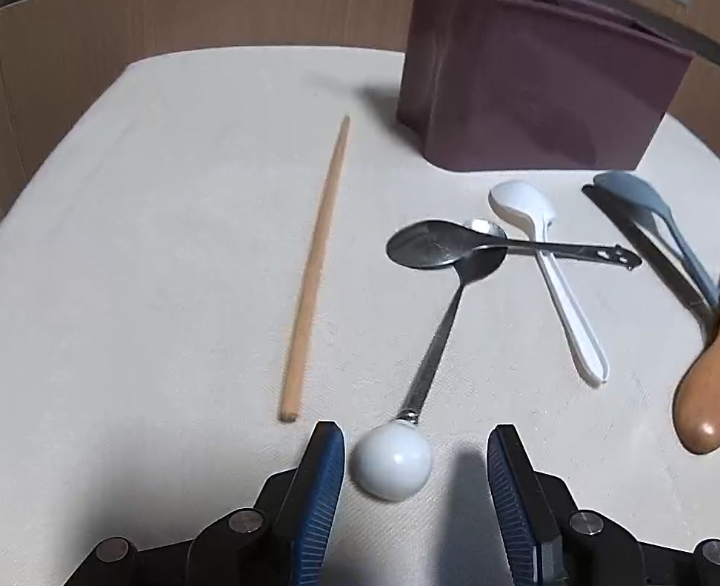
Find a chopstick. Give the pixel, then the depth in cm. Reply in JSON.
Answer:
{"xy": [314, 274], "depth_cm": 18.0}

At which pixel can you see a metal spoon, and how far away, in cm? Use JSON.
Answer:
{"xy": [390, 465], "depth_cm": 11.8}

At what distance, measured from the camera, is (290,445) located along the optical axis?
0.426ft

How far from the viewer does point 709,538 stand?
107 mm

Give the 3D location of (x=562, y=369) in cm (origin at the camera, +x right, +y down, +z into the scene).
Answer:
(7.5, 2.8, 15.7)

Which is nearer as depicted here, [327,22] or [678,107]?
[327,22]

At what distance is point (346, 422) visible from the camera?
0.449 ft

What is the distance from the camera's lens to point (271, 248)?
7.43 inches

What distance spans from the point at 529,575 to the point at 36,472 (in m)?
0.141

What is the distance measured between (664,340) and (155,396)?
20.7cm

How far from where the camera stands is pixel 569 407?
145 millimetres

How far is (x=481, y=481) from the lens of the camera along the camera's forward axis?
125mm

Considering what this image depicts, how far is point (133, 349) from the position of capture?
14.8 cm

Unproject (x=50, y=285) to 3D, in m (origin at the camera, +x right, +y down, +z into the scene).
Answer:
(-0.134, -0.005, 0.164)

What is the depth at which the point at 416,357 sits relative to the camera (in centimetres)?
15.7

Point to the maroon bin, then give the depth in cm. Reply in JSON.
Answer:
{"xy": [538, 89], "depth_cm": 21.6}

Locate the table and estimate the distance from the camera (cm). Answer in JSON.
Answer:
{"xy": [114, 334], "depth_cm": 15.1}

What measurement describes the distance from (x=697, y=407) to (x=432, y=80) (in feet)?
0.682

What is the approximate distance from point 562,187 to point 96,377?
0.847ft

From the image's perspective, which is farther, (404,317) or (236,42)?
(236,42)

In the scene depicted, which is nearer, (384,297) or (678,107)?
(384,297)
